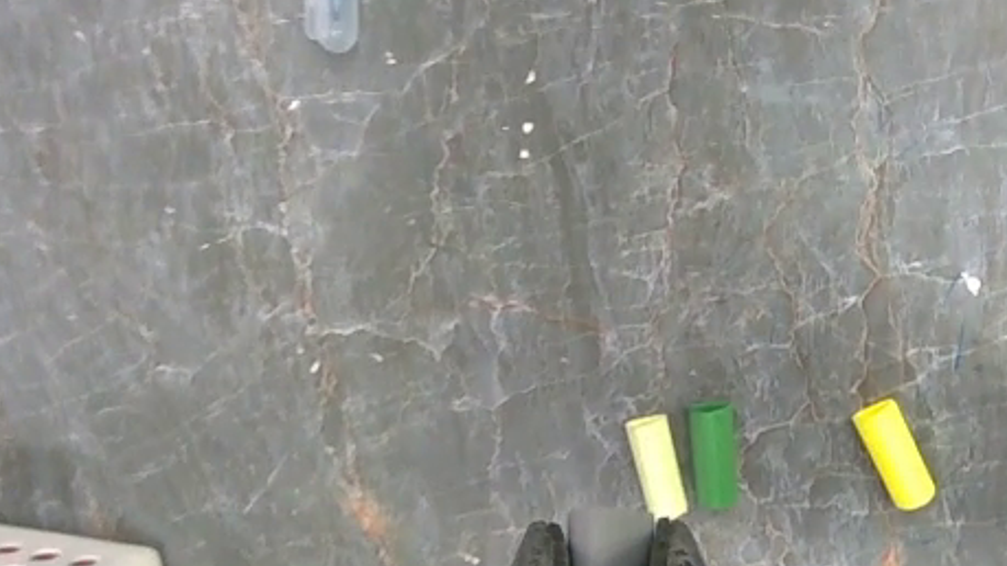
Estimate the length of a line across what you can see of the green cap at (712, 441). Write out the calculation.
Real size ≈ 3.3 cm
Opposite edges: (709, 401), (719, 511)
Apparent size = sqrt((719 - 709)^2 + (511 - 401)^2) = 110 px
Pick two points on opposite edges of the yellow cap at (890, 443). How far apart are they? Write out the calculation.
Real size ≈ 3.2 cm
Opposite edges: (871, 405), (921, 505)
Apparent size = sqrt((921 - 871)^2 + (505 - 405)^2) = 112 px
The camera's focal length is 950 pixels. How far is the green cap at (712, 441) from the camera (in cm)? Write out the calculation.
Depth = focal length * real size / apparent size = 950 * 3.3 / 110 = 28.5 cm
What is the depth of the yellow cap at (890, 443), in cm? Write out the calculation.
Depth = focal length * real size / apparent size = 950 * 3.2 / 112 = 27.1 cm
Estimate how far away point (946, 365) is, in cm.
26.7
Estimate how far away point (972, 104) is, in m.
0.25
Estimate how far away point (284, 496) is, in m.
0.32
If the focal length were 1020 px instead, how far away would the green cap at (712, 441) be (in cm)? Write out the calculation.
Depth = focal length * real size / apparent size = 1020 * 3.3 / 110 = 30.6 cm
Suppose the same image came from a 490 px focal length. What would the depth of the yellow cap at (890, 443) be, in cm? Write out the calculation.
Depth = focal length * real size / apparent size = 490 * 3.2 / 112 = 14.0 cm
